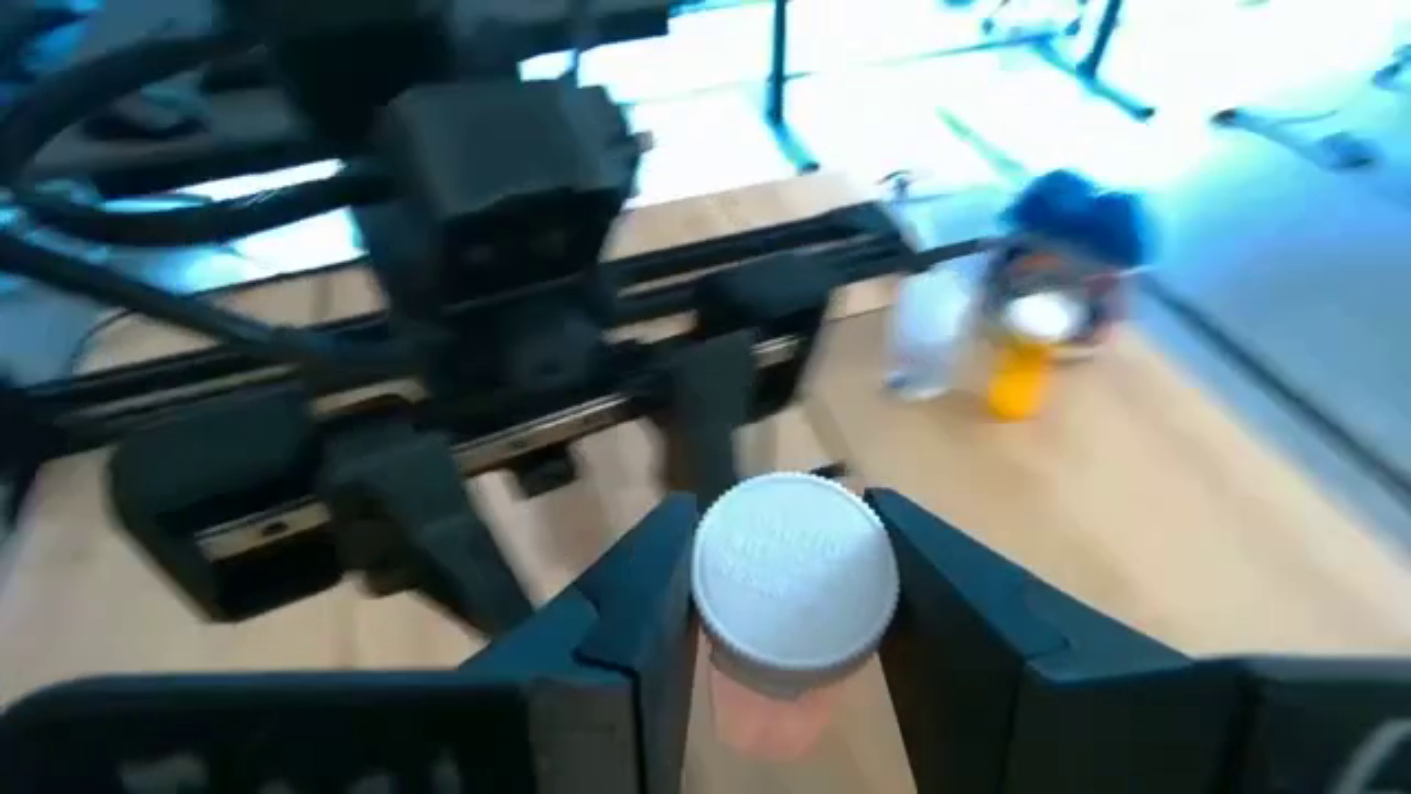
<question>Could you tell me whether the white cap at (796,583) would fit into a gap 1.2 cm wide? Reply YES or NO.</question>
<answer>NO</answer>
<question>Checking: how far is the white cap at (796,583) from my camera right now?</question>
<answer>8.7 cm</answer>
